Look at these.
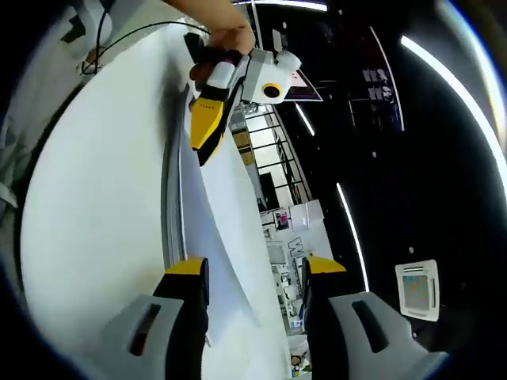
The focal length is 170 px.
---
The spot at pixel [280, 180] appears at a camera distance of six hundred six centimetres.
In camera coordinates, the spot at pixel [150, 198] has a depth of eleven centimetres.
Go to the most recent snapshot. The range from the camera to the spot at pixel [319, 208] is five hundred thirty-six centimetres.
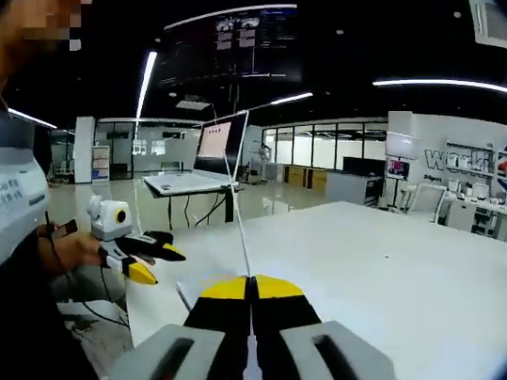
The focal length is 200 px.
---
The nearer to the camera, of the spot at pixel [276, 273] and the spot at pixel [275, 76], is the spot at pixel [276, 273].
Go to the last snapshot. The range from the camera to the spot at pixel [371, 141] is four hundred eighty-six centimetres.
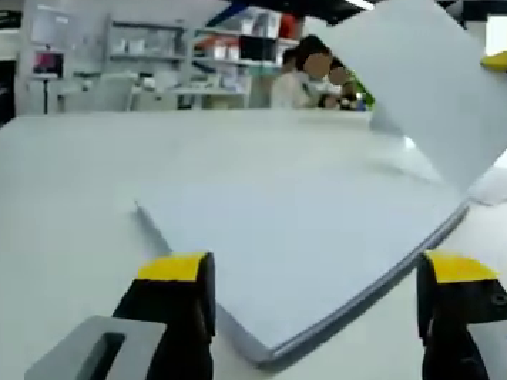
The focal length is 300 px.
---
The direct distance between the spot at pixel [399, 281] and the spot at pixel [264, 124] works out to seventy-eight centimetres.
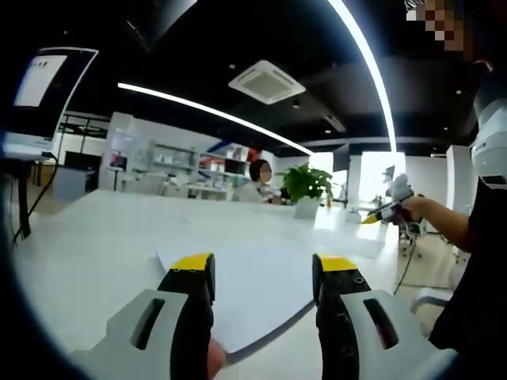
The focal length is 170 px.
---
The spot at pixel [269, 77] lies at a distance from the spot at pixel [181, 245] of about two hundred fifty centimetres.
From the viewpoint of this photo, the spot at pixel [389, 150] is four hundred thirty-seven centimetres away.
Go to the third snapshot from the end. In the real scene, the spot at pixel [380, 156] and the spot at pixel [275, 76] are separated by five hundred forty-six centimetres, point to point.
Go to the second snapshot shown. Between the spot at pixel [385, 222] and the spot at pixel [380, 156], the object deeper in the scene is the spot at pixel [380, 156].
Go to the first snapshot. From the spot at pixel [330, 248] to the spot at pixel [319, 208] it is one hundred forty-three centimetres.
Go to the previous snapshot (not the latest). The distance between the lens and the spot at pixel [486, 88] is thirty-two centimetres.
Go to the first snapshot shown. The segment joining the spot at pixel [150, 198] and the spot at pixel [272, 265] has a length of two hundred nineteen centimetres.
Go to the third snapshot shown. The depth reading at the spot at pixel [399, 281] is nineteen centimetres.
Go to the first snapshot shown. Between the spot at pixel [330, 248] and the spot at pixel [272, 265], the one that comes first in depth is the spot at pixel [272, 265].
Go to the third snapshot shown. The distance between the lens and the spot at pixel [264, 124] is ninety-two centimetres.
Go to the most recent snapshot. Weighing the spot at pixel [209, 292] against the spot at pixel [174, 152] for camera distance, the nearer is the spot at pixel [209, 292].
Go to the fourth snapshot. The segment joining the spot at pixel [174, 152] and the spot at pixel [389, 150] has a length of seven hundred nine centimetres.
